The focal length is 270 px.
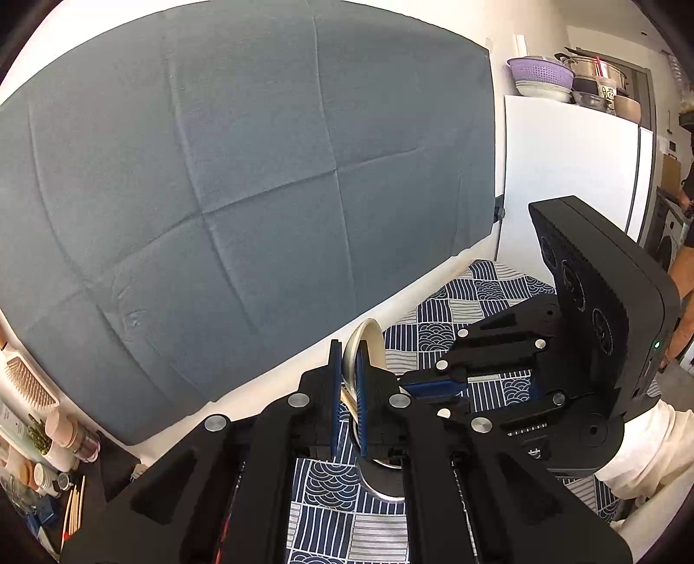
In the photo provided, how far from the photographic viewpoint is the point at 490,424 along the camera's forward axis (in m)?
0.063

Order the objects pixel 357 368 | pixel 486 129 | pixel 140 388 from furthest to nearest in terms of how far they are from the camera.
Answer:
pixel 486 129, pixel 140 388, pixel 357 368

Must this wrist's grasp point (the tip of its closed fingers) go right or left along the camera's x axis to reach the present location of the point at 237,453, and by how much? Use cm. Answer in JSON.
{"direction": "left", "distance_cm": 3.2}

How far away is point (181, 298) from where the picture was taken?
0.316m

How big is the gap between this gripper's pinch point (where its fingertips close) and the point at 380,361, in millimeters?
19

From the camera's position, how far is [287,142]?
32.2 centimetres

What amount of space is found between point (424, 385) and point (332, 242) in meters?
0.329

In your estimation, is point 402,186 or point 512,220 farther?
point 512,220

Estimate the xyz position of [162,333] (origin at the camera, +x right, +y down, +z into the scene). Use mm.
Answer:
(-264, 74, 313)

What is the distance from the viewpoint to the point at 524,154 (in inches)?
24.93

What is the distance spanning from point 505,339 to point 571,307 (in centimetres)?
5.7

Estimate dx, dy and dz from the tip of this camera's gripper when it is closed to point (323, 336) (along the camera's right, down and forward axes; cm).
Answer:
(-4.3, 7.2, 39.1)

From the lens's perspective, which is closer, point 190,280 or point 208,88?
point 208,88

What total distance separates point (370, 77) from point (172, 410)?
26.14 inches

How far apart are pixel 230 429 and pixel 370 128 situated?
44.4 centimetres

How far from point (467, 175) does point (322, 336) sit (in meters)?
0.534

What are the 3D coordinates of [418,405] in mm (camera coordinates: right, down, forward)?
(23, 39, 76)

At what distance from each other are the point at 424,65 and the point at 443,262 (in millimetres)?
499

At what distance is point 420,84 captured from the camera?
401 millimetres

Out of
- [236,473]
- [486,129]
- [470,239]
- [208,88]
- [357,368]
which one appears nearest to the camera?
[236,473]

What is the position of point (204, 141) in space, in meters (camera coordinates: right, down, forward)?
(-0.171, -0.171, 0.257)

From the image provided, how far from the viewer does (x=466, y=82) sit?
469 mm

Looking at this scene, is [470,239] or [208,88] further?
[470,239]

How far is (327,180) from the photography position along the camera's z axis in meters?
0.382

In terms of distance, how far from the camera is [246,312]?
0.389 m

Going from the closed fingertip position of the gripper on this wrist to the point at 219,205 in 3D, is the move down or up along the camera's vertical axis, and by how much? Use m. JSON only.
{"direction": "up", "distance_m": 0.132}

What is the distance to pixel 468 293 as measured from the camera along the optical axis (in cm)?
58.1
